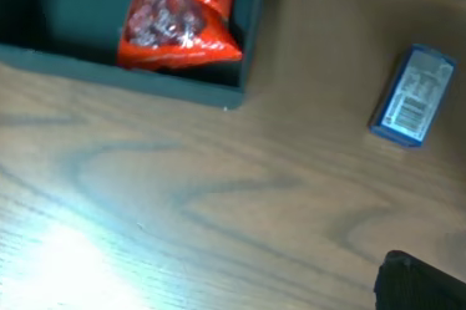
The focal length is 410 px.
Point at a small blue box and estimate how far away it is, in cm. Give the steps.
Location: (408, 111)
Opposite edges: (393, 140), (435, 50)
Apparent size = sqrt((435 - 393)**2 + (140 - 50)**2) = 99 px
Actual size ~ 8.0 cm
Distance from the camera = focal length * actual size / apparent size = 410 * 8.0 / 99 = 33.1 cm
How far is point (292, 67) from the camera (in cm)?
35.4
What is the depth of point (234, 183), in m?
0.347
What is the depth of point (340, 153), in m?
0.345
